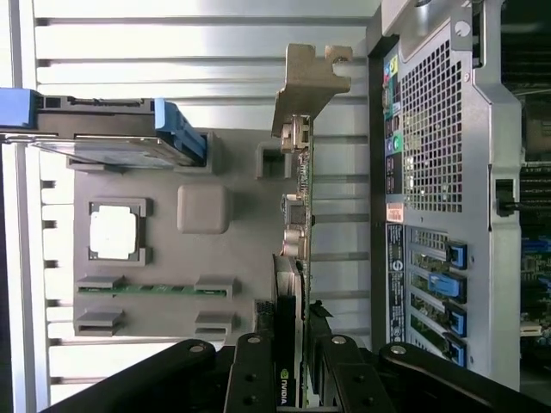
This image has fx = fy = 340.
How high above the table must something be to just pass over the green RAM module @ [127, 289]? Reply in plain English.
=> Its top is 34 millimetres up.
